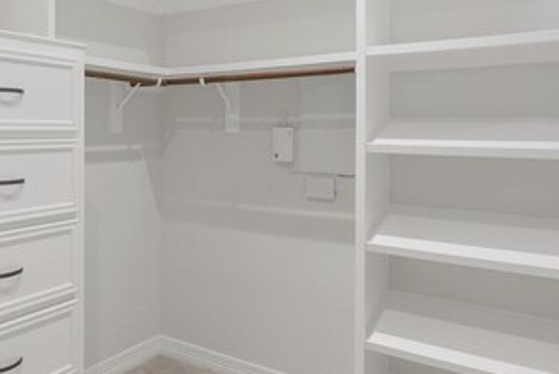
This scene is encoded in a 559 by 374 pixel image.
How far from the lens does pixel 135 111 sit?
2.57 meters

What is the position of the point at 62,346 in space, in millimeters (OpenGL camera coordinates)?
(-708, -520, -1651)

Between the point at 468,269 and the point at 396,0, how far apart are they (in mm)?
1072

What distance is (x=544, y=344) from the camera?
6.64 ft

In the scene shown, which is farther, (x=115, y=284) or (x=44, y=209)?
(x=115, y=284)

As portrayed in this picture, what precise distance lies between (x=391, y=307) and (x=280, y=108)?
95cm

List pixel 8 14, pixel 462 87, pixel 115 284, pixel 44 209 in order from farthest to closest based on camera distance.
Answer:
pixel 115 284 > pixel 462 87 > pixel 8 14 > pixel 44 209

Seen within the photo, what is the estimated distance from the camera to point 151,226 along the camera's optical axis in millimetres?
2763

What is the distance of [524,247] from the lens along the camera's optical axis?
1910mm

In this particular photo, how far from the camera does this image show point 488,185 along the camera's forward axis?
7.08 ft

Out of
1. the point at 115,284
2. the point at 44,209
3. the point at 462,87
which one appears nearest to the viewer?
the point at 44,209

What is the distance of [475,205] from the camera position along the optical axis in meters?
2.18

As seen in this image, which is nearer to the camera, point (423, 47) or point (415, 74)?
point (423, 47)

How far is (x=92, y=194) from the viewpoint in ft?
7.78

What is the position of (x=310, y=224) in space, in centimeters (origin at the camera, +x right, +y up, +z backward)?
(11, -16, -249)

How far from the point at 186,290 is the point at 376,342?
1.13 meters

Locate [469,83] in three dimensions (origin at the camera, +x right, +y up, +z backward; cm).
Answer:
(68, 40, -213)

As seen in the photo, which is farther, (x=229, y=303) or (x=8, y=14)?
(x=229, y=303)

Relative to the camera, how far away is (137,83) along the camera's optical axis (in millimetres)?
2364

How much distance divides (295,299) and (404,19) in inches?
51.7

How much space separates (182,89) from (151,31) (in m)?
0.37

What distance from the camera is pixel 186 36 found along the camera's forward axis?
267cm

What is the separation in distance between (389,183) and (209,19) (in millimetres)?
1184
